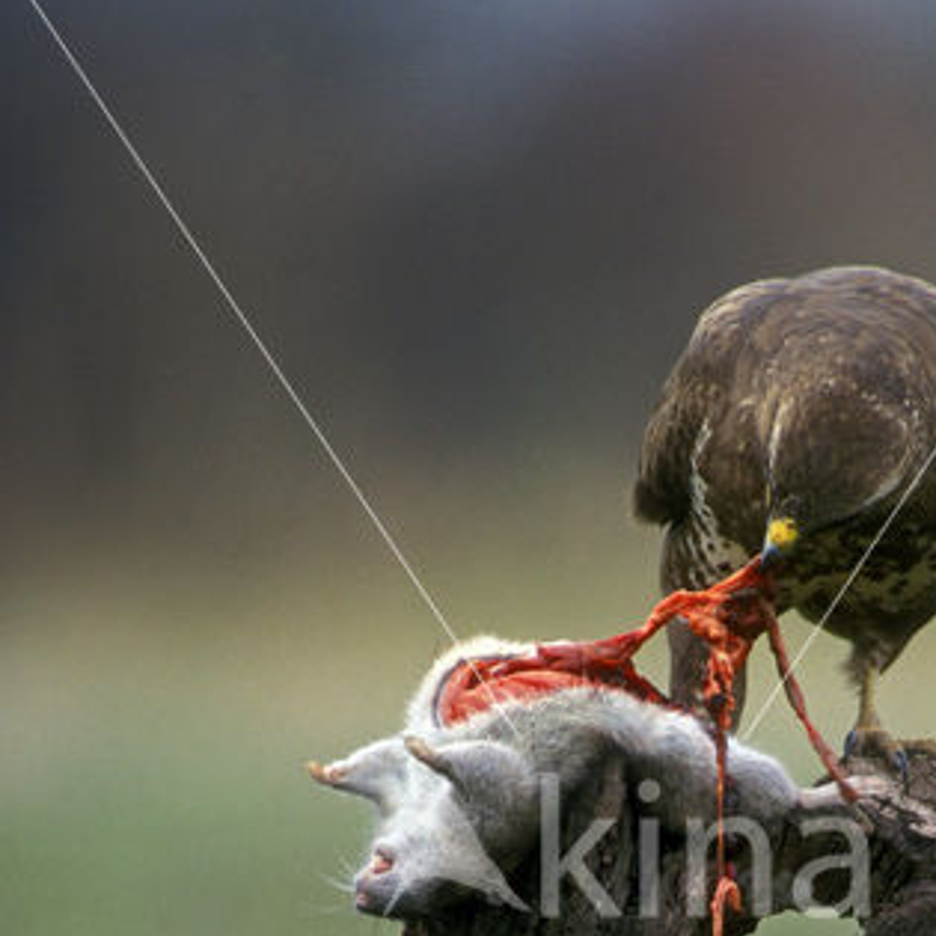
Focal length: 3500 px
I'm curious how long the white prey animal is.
about 0.22 m
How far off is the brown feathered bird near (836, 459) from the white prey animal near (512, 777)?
about 0.52 m
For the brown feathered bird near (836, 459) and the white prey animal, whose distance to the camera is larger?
the brown feathered bird
